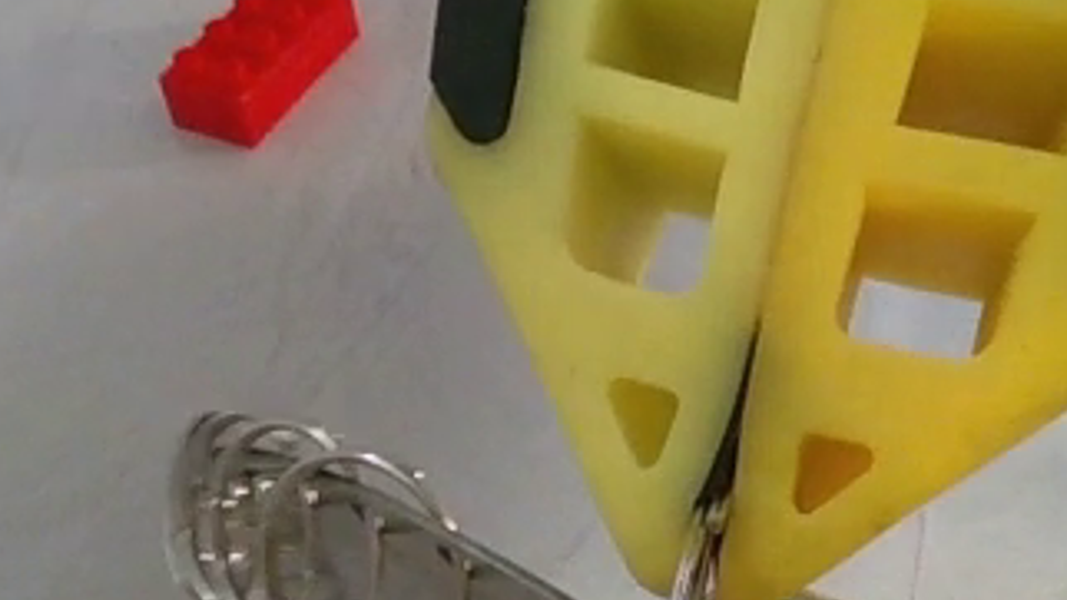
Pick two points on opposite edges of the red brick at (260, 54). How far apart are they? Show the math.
Physical span ≈ 3.4 cm
Edges: (224, 18), (303, 98)
Span in pixels = sqrt((303 - 224)^2 + (98 - 18)^2) = 112 px
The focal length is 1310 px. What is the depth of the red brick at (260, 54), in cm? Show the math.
Depth = focal length * physical span / span in pixels = 1310 * 3.4 / 112 = 39.8 cm
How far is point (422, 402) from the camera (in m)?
0.33
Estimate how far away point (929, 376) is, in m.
0.09
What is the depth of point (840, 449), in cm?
9.0
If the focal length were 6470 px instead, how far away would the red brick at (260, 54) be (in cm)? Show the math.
Depth = focal length * physical span / span in pixels = 6470 * 3.4 / 112 = 196.4 cm
